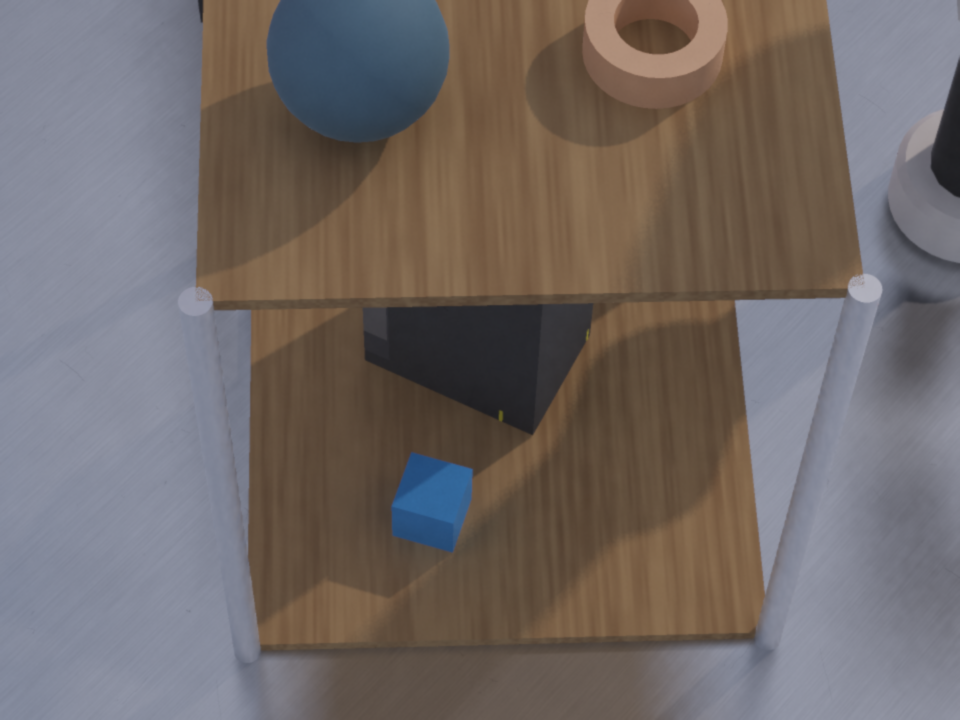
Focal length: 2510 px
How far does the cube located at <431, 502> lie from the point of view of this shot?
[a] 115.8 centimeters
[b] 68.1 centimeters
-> a
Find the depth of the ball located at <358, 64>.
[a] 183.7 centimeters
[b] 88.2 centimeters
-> b
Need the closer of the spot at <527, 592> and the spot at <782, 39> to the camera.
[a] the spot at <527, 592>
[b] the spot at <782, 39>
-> b
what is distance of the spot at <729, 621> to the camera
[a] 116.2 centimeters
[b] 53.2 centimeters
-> a
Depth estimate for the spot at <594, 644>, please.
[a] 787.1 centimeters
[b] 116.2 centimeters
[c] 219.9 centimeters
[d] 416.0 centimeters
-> b
